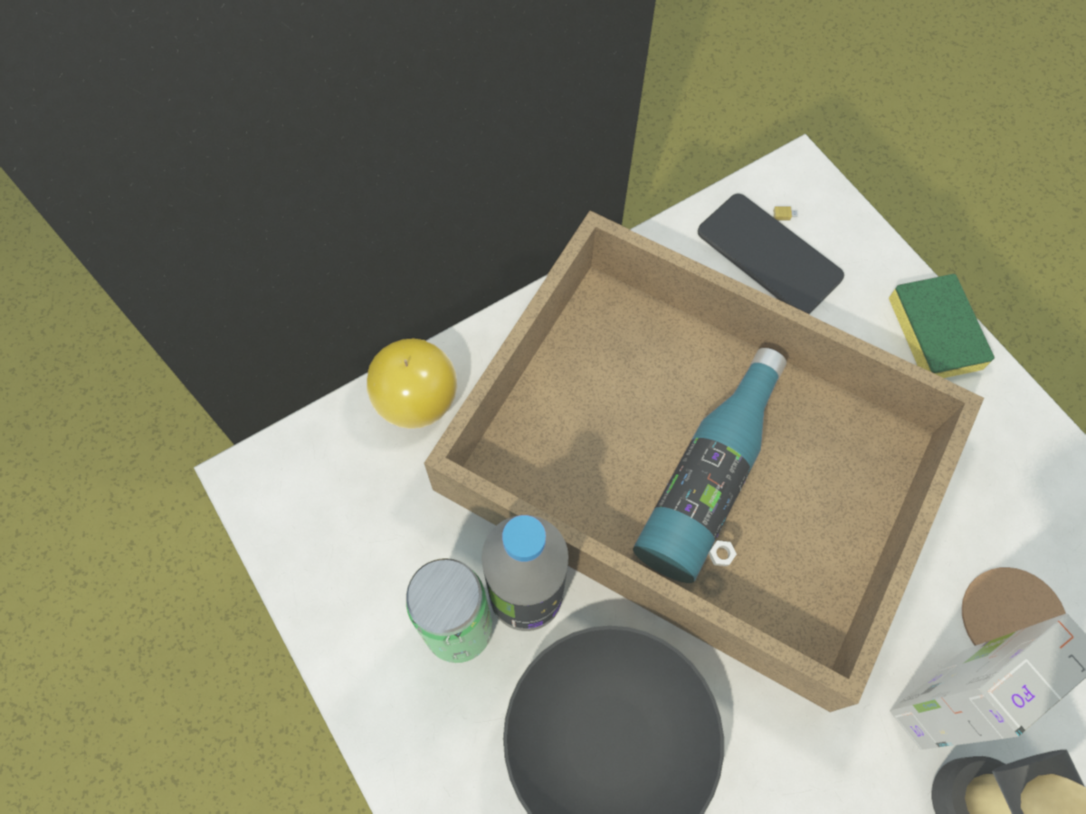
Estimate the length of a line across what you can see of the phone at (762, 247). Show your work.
Real size ≈ 14.8 cm
Endpoints: (714, 211), (826, 296)
Apparent size = √((826 - 714)² + (296 - 211)²) = 141 px
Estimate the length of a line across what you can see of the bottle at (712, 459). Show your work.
Real size ≈ 5.8 cm
Endpoints: (687, 446), (747, 477)
Apparent size = √((747 - 687)² + (477 - 446)²) = 68 px
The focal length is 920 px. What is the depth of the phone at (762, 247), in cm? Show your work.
Distance = focal length · real size / apparent size = 920 · 14.8 / 141 = 96.6 cm
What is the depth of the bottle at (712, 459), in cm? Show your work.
Distance = focal length · real size / apparent size = 920 · 5.8 / 68 = 78.5 cm
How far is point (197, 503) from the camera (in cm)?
173.6
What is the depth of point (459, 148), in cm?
119.2
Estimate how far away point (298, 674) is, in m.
1.614
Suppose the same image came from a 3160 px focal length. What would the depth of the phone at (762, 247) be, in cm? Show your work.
Distance = focal length · real size / apparent size = 3160 · 14.8 / 141 = 331.7 cm
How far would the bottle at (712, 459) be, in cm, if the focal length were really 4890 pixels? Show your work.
Distance = focal length · real size / apparent size = 4890 · 5.8 / 68 = 417.1 cm
